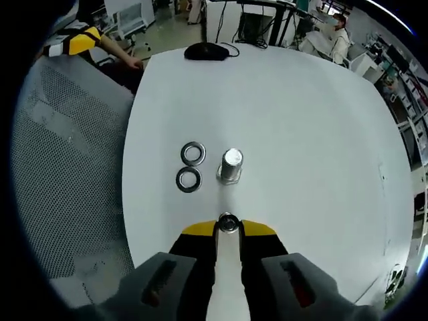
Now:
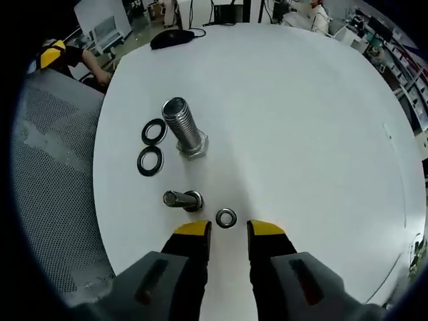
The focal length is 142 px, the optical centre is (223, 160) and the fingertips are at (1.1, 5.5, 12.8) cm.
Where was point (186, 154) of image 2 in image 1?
[222, 180]
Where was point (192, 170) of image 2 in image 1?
[225, 193]
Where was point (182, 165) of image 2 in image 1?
[217, 188]
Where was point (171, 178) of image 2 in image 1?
[206, 197]
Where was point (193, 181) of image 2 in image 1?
[225, 202]
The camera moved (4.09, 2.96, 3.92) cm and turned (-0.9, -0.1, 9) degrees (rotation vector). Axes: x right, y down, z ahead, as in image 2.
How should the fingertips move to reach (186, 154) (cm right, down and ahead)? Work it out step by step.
Match in image 1: (222, 180)
Lens distortion: small
Without the rotation = (222, 180) rotated by (0.9, 0.1, -9) degrees = (225, 178)
Disparity in x = 225 - 186 = 39 px
Pixels from centre = 225 - 223 = 2 px
Depth = (focal length · move right - pixels from centre · move ahead) / disparity = (142 · 4.09 - 2 · 3.92) / 39 = (580.78 - 7.84) / 39 = 572.94 / 39 = 14.7 cm
Right of the camera ≈ -4.0 cm
Down from the camera ≈ -0.6 cm
From the fingertips = (right, down, depth) - fingertips = (-4.0, -0.6, 14.7) - (1.1, 5.5, 12.8) = (-5.1, -6.1, 1.9) cm
If I closed now, would that point be between the fingertips? no
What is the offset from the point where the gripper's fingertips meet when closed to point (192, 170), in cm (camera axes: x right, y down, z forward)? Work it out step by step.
Match in image 1: (225, 193)
Lens distortion: small
Without the rotation = (225, 193) rotated by (0.9, 0.1, -9) degrees = (230, 190)
Disparity in x = 230 - 192 = 38 px
Pixels from centre = 230 - 223 = 7 px
Depth = (focal length · move right - pixels from centre · move ahead) / disparity = (142 · 4.09 - 7 · 3.92) / 38 = (580.78 - 27.44) / 38 = 553.34 / 38 = 14.6 cm
Right of the camera = (x - centre x) · depth / focal length = (192 - 223) · 14.6 / 142 = -3.2 cm
Down from the camera = (y - centre y) · depth / focal length = (170 - 160) · 14.6 / 142 = 1.0 cm
From the fingertips = (right, down, depth) - fingertips = (-3.2, 1.0, 14.6) - (1.1, 5.5, 12.8) = (-4.3, -4.5, 1.8) cm
If I closed now, would that point be between the fingertips? no
